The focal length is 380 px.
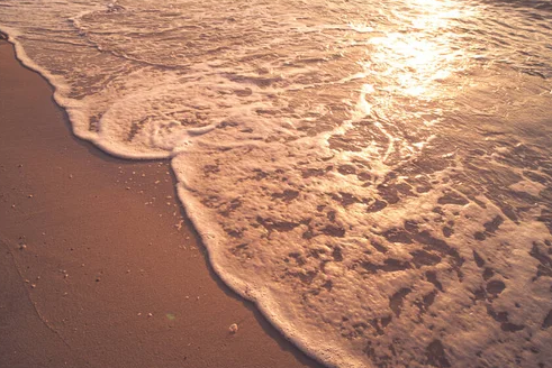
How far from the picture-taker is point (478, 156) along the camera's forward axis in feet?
10.7

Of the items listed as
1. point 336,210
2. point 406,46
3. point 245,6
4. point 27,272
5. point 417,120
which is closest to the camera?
point 27,272

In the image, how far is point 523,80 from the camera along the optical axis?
4419 millimetres

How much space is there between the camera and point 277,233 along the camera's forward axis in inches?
99.8

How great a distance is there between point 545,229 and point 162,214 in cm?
261

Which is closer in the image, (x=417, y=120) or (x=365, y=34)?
(x=417, y=120)

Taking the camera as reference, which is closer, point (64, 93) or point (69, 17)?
point (64, 93)

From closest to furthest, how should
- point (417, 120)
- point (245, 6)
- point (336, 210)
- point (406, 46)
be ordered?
point (336, 210) < point (417, 120) < point (406, 46) < point (245, 6)

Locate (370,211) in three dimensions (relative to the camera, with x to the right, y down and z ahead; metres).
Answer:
(0.66, 0.19, 2.71)

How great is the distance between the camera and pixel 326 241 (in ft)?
8.17

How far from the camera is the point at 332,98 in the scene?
4.00 metres

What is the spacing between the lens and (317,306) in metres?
2.13

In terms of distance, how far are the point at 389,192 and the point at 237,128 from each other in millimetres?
1466

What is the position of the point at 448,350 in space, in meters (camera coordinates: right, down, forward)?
(0.87, 0.84, 1.97)

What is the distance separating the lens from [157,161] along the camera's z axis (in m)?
3.06

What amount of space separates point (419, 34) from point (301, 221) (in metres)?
4.16

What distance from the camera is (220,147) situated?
3242 millimetres

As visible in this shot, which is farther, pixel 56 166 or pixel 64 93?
pixel 64 93

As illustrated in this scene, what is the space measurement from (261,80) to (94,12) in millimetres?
3852

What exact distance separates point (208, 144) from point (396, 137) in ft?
5.46

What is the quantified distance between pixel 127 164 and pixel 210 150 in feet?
2.25

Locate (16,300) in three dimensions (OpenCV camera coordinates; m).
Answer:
(-1.40, 0.63, 1.98)

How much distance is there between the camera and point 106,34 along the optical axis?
17.7 ft
